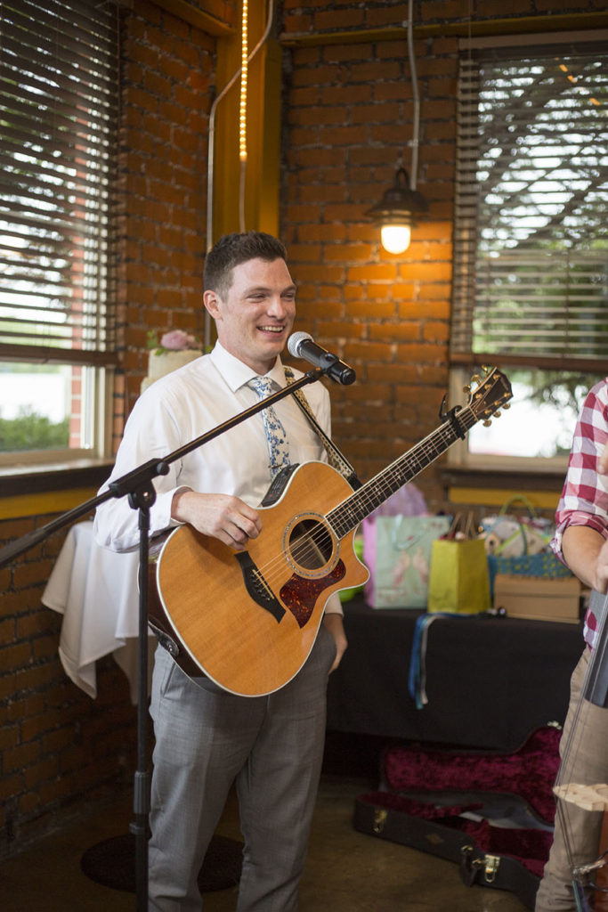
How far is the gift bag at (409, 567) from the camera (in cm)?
330.9
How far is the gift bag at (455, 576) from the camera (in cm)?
322.5
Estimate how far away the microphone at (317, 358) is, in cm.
180.0
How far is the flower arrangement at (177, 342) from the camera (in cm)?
318.9
